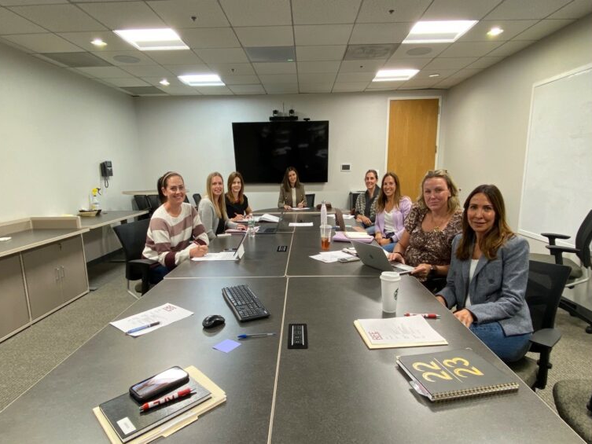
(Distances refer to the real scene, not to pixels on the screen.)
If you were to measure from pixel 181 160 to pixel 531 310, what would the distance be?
20.3 ft

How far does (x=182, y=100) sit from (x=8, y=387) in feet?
17.6

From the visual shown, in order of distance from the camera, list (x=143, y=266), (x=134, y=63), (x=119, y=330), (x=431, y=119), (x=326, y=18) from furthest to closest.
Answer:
(x=431, y=119) > (x=134, y=63) > (x=326, y=18) > (x=143, y=266) > (x=119, y=330)

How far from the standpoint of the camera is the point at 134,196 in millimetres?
5386

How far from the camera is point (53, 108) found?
4106mm

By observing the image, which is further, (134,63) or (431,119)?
(431,119)

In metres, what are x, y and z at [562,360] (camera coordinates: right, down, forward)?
(2.00, 1.04, 2.35)

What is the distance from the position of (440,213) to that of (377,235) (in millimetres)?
988

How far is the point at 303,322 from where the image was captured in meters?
1.31

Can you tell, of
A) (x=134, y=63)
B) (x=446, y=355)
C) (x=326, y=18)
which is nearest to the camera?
(x=446, y=355)

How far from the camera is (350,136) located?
6229 mm

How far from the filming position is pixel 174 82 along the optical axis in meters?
5.08

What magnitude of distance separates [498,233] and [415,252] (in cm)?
76

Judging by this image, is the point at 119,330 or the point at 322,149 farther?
the point at 322,149

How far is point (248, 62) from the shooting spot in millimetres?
4157

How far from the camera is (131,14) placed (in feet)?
9.20

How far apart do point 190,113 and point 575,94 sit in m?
5.83

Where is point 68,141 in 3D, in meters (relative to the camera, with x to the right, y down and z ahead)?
(-3.16, -1.13, 4.37)

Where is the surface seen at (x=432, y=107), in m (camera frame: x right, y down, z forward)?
(2.61, -2.20, 6.01)

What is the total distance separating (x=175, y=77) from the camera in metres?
4.81

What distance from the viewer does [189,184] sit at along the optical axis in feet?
21.1

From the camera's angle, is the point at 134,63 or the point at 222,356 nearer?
the point at 222,356

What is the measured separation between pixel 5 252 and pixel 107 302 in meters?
1.17
